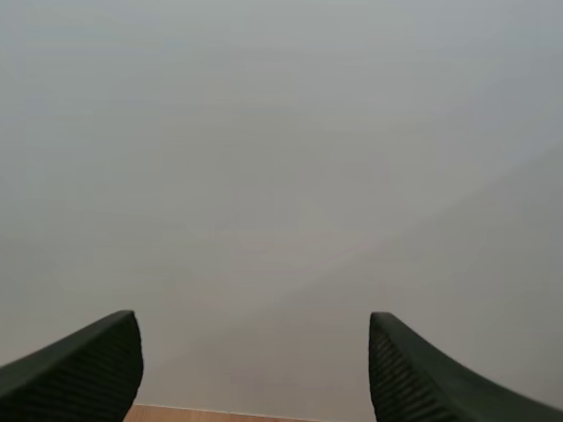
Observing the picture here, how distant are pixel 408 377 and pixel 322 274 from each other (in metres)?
0.371

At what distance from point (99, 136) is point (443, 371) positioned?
38.4 cm

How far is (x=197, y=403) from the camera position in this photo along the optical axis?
25.53 inches

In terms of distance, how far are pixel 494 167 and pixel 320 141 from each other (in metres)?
0.152

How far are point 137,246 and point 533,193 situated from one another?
1.328 ft

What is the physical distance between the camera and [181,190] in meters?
0.411

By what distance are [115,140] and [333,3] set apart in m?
0.228

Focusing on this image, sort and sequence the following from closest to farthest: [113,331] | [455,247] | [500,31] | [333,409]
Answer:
[113,331] < [500,31] < [455,247] < [333,409]

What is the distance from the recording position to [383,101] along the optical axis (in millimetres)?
330

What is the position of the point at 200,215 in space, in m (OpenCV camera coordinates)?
(-0.082, 0.005, 0.427)

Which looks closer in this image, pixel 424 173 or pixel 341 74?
pixel 341 74

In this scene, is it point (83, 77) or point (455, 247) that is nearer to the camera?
point (83, 77)

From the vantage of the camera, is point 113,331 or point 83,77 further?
point 83,77

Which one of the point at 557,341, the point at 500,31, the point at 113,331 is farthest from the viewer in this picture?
the point at 557,341

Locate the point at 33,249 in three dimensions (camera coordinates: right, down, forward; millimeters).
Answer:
(-291, 46, 496)

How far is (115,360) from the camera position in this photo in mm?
103

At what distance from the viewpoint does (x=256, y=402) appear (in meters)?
0.621

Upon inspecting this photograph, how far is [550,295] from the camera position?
42.2 cm

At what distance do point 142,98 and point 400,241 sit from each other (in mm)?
275

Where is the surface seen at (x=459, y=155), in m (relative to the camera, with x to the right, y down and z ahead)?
(0.152, -0.048, 0.347)

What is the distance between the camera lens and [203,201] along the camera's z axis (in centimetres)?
41.6

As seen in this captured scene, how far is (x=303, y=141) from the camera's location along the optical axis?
1.184 feet

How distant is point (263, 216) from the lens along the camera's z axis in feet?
1.365
